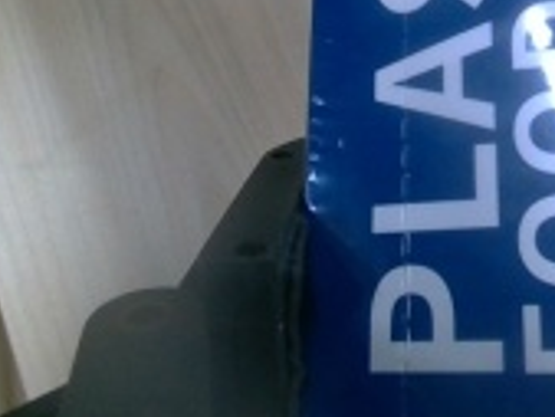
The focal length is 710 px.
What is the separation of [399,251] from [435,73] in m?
0.02

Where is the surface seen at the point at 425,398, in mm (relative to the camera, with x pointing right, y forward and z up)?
(14, 70, -19)

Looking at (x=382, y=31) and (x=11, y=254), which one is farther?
(x=11, y=254)

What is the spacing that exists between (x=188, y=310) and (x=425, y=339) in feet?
0.08

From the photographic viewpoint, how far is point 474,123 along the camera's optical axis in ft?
0.25

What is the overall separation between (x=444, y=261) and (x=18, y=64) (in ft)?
0.67

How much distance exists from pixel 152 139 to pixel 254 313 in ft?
0.52

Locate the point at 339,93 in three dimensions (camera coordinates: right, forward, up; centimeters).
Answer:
(0.7, 8.4, 1.4)

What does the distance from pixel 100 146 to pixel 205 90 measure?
0.04 m

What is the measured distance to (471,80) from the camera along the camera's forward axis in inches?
3.04

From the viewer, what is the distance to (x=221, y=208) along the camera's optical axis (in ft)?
0.71

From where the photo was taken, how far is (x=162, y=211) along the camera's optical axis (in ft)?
0.73

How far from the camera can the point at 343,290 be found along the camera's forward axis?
3.01 inches

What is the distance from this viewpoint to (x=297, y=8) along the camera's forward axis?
0.22 meters

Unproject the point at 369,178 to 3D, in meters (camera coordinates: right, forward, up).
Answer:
(0.010, 0.078, 0.003)

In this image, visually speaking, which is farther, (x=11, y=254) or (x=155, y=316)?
(x=11, y=254)

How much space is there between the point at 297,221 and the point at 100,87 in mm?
168

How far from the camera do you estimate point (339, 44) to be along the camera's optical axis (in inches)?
3.37

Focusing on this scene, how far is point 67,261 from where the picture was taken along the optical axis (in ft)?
0.75

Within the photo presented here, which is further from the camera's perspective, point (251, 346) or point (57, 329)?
point (57, 329)

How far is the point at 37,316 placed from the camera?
229mm
